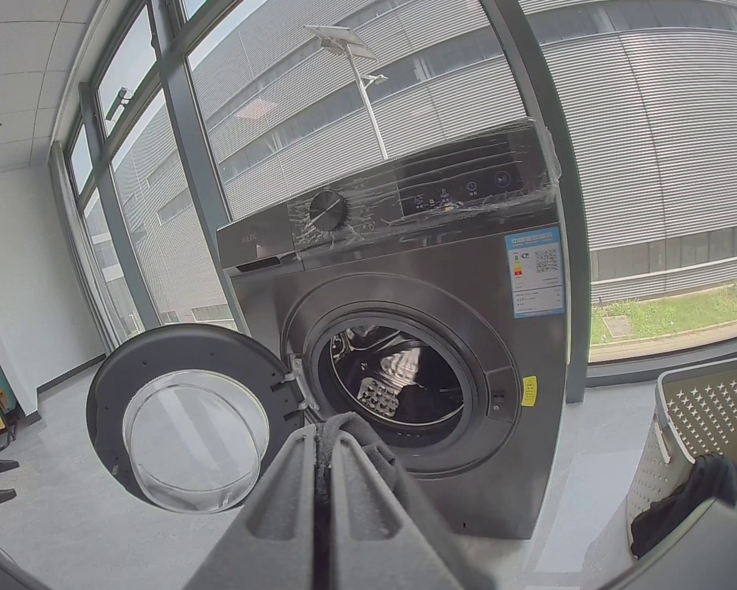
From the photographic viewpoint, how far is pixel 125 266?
74.18 inches

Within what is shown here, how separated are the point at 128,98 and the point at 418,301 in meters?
2.40

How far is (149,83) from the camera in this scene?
117.1 centimetres

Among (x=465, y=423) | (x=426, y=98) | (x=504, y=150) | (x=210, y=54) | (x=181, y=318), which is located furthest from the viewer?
(x=181, y=318)

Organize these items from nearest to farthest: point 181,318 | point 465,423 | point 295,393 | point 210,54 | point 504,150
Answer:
point 504,150, point 465,423, point 295,393, point 210,54, point 181,318

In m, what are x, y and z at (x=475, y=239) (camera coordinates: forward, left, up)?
(0.343, -0.134, 0.067)

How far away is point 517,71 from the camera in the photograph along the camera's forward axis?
65.2 cm

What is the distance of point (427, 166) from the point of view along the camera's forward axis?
33.4 cm

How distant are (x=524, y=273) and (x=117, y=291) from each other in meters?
3.49

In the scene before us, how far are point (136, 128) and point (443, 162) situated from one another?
7.747 ft

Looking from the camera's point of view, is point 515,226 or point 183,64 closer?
point 515,226

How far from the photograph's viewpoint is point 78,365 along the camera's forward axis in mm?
2210

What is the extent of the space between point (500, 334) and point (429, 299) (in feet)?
0.35

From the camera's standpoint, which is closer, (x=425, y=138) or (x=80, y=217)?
(x=425, y=138)

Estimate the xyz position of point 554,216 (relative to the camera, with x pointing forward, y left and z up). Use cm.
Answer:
(30.1, -22.1, 8.8)

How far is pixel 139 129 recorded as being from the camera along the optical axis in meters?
1.43

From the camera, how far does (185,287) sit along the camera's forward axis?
5.777 ft

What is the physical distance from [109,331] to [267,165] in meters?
3.03

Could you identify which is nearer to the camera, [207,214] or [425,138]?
[425,138]

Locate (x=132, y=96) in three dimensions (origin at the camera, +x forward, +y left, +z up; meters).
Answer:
(1.265, 1.608, 1.428)

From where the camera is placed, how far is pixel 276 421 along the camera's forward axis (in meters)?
0.54

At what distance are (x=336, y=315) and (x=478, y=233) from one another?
262 mm

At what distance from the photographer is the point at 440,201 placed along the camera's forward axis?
1.106 feet
